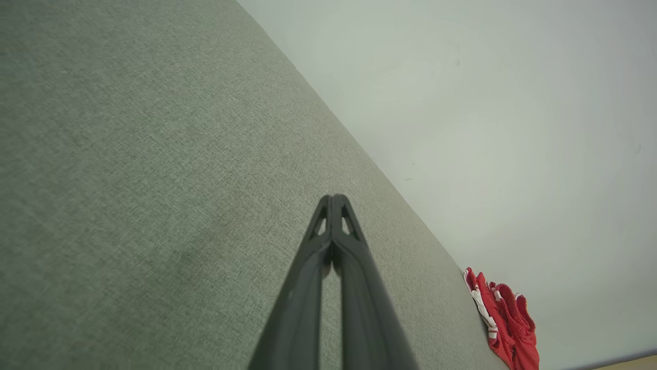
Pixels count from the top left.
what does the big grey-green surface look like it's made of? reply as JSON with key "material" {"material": "fabric"}
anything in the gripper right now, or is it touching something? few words nothing, jaws look empty
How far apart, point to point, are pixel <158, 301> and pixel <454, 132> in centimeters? ~61 centimeters
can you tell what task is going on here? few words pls unclear, possibly handling the red cloth
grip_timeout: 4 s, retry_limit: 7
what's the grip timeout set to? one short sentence The grip timeout is 4 s.
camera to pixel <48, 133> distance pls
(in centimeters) ~11 centimeters
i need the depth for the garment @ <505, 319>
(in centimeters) ~46 centimeters
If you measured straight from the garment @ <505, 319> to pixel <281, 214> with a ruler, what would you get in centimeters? ~52 centimeters
